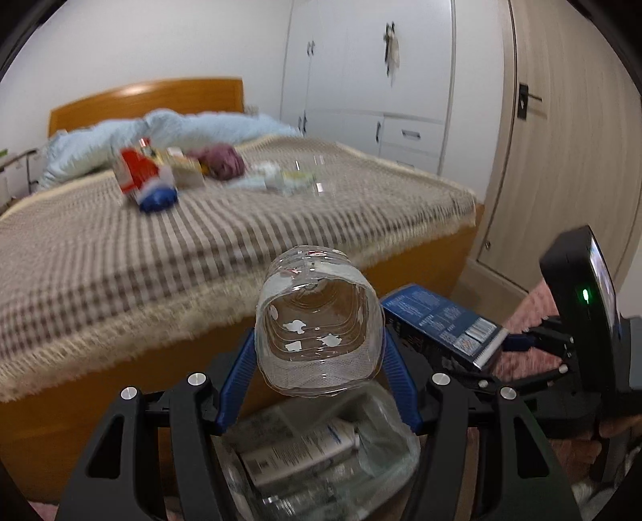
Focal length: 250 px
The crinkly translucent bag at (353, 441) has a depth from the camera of 15 in.
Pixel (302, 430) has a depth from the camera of 15 in.
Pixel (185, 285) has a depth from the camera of 7 in.
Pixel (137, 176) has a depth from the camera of 9 in.
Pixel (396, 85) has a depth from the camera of 45 in.
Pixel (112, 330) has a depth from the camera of 5 in.
